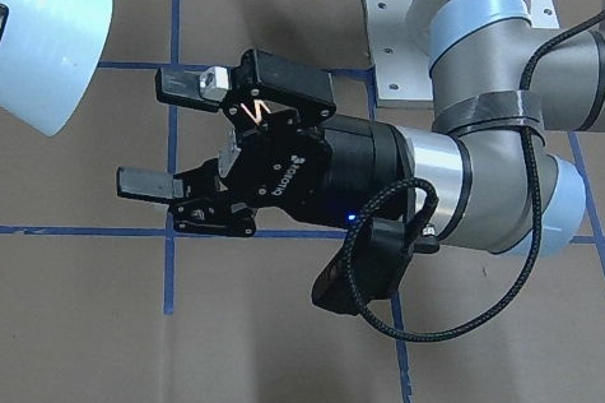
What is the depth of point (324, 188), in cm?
56.2
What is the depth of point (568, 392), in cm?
89.9
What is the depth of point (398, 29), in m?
1.118
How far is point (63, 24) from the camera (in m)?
0.448
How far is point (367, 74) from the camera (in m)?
1.089
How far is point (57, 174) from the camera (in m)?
0.999
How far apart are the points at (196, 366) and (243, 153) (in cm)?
37.4
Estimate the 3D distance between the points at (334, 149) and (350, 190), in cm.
2.8
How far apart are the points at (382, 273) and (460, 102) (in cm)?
17.1
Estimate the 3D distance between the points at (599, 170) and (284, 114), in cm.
62.9
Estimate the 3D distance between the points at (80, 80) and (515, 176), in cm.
31.1
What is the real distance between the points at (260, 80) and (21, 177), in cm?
55.7
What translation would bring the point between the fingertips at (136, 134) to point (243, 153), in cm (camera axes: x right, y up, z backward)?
6.6, -1.0, -0.9
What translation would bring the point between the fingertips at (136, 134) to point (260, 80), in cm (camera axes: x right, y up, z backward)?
7.5, 2.1, 4.6
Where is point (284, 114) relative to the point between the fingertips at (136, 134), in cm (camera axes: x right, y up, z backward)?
9.2, 1.4, -0.5
